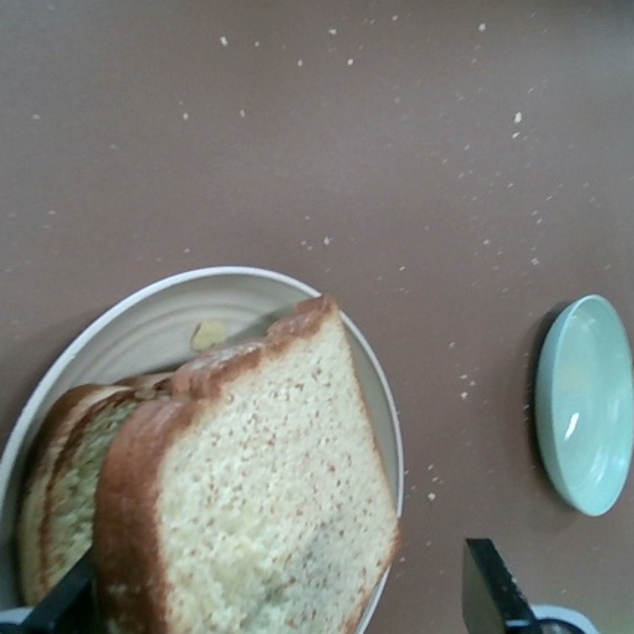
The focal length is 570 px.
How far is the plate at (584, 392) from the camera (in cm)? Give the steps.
Actual span ≈ 19.4 cm
Edges: (584, 297), (584, 512)
Span in the image = 512 − 297 = 215 px
Depth = focal length × actual span / span in the image = 570 × 19.4 / 215 = 51.4 cm
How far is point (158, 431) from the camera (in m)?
0.150
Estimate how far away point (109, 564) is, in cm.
13.5
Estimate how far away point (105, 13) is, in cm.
23.2
